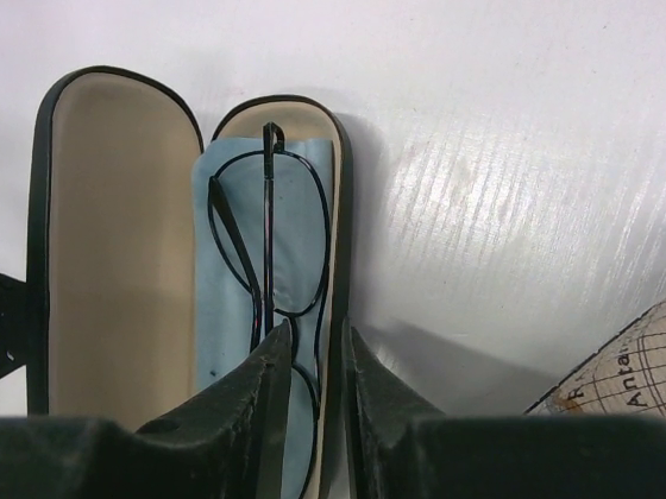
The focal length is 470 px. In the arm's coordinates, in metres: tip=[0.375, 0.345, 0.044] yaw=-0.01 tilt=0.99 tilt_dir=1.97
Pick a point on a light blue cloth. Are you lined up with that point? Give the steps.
Light blue cloth: at (225, 305)
Spot straight below the gripper: (333, 333)
Offset right in the image ~ -0.046 m
Offset up in the image ~ 0.009 m
Image right, in the arm's axes = (cos(yaw), sin(yaw)) = (cos(-0.01), sin(-0.01)) = (1.000, -0.010)
Image up, in the arm's axes = (-sin(yaw), cos(yaw)) = (0.010, 1.000)
Move = offset right * image right + offset up * image up = -0.046 * (1.000, -0.010) + 0.009 * (0.010, 1.000) = (-0.046, 0.009) m
Target = tip + move = (0.375, 0.345) + (-0.046, 0.009) = (0.329, 0.354) m
Length of the move = sqrt((-0.046)**2 + 0.009**2) = 0.047 m
Lined up (within 0.02 m)? 0.047 >= 0.02, so no
